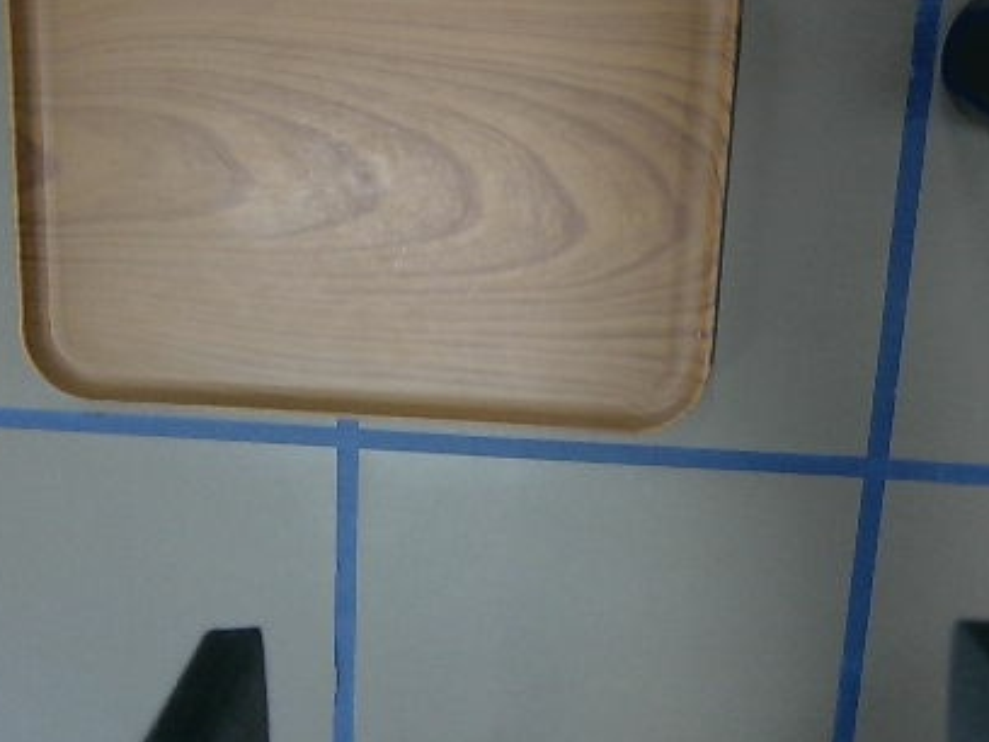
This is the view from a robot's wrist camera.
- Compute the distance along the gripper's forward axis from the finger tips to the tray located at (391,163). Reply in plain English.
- Measured along the approach axis, the fingertips are short of the tray by 339 mm.
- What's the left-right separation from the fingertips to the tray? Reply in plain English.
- Relative to the jaws, the side-to-side position of the tray is 66 mm to the left.
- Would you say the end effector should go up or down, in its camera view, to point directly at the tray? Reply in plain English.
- Per the wrist feed, pointing the jaws at the tray needs a move up.
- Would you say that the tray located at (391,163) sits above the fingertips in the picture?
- Yes.
